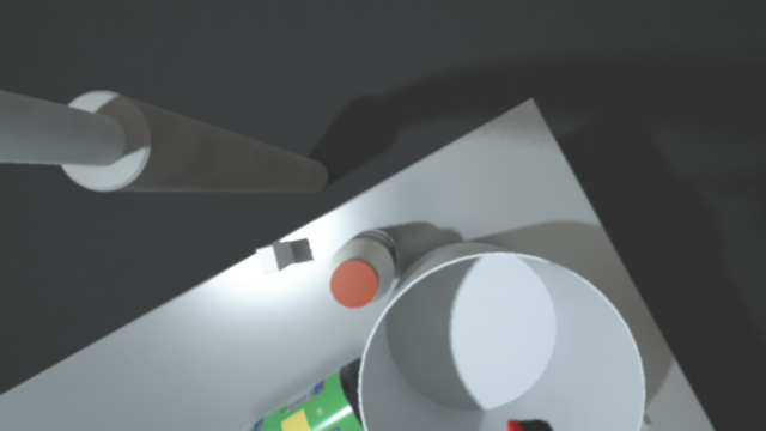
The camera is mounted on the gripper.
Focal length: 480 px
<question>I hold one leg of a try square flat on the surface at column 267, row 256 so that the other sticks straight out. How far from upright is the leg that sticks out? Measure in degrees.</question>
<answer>approx. 1°</answer>
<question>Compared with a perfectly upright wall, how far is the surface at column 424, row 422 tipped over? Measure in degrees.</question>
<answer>approx. 4°</answer>
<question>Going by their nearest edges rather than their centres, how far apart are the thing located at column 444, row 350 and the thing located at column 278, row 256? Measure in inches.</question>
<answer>approx. 3.5 in</answer>
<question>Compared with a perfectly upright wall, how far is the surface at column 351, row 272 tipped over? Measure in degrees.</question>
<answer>approx. 90°</answer>
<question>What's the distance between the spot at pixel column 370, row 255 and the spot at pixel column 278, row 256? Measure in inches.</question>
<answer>approx. 4.3 in</answer>
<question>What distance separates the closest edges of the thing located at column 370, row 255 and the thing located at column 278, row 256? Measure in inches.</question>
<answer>approx. 1.9 in</answer>
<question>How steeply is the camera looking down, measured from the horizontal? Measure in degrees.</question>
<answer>approx. 86°</answer>
